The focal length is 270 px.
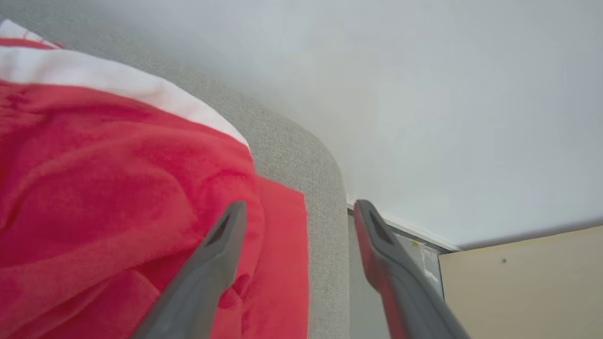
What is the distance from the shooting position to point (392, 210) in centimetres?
61.5

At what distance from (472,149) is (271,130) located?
356 millimetres

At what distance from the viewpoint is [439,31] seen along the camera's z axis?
322 mm

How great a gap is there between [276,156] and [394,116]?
22.9cm

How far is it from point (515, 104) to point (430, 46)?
0.526 ft

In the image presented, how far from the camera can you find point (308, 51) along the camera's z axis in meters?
0.357

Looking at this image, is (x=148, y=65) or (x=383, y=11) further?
(x=383, y=11)

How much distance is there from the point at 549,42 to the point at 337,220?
317mm

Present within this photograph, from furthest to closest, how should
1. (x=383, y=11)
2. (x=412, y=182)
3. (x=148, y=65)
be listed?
(x=412, y=182) > (x=383, y=11) > (x=148, y=65)

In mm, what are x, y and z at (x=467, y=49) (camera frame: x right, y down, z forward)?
(197, -142, 332)

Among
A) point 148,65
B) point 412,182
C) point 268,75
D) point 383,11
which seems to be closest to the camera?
point 148,65

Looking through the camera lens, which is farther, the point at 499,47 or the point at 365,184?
the point at 365,184

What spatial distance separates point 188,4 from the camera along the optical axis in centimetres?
32.8

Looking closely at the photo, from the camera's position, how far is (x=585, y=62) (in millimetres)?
320

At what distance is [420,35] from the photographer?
0.328 m

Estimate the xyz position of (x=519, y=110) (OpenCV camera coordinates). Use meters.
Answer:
(0.311, -0.084, 0.386)

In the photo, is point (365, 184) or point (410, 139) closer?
point (410, 139)

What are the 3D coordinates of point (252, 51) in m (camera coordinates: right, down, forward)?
(-0.061, -0.148, 0.364)

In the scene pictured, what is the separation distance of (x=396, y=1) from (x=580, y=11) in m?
0.194

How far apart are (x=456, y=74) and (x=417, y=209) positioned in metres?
0.333

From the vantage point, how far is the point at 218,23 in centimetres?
34.2

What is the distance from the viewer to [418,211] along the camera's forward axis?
23.96 inches

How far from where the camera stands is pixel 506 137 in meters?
0.427
